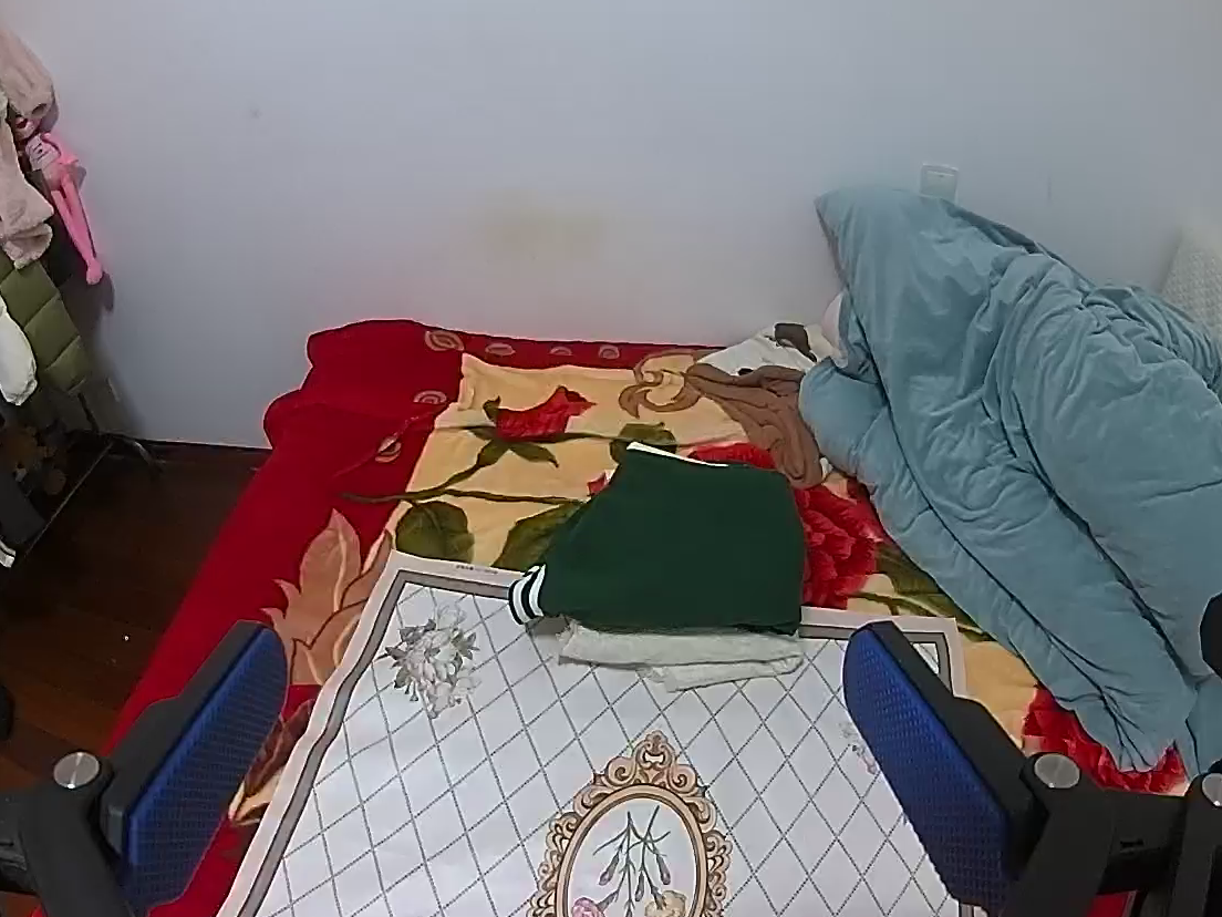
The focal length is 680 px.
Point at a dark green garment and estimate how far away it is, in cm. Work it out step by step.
Location: (681, 543)
Edges: (556, 534), (803, 553)
Size in the image = √((803 - 556)² + (553 - 534)²) = 248 px
Real size ≈ 29.3 cm
Depth = focal length × real size / size in the image = 680 × 29.3 / 248 = 80.3 cm
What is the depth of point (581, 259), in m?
1.28
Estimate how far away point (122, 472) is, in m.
1.69
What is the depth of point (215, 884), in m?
0.55
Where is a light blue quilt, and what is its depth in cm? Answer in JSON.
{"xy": [1044, 432], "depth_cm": 72.3}
